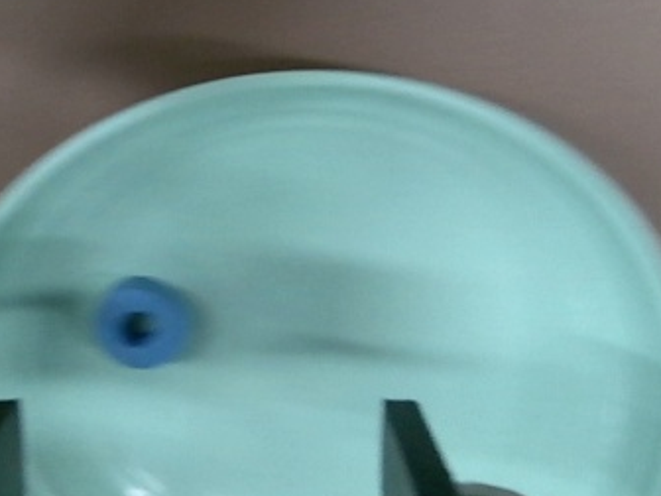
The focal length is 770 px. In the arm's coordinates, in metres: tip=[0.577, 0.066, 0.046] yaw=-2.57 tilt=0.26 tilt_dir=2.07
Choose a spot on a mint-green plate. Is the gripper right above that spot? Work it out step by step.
Mint-green plate: pixel (538, 250)
Going straight down, the gripper lands at: (215, 305)
Gap right in the image: about 0.085 m
Gap up in the image: about 0.016 m
Image right, in the arm's axes = (cos(yaw), sin(yaw)) = (cos(-2.57), sin(-2.57)) = (-0.841, -0.541)
Image up, in the arm's axes = (-sin(yaw), cos(yaw)) = (0.541, -0.841)
Move = gap right * image right + gap up * image up = 0.085 * (-0.841, -0.541) + 0.016 * (0.541, -0.841) = (-0.063, -0.059) m
New position = tip + move = (0.577, 0.066) + (-0.063, -0.059) = (0.514, 0.007) m
Distance to move = sqrt((-0.063)^2 + (-0.059)^2) = 0.086 m
Lined up (within 0.02 m)? 0.086 >= 0.02, so no
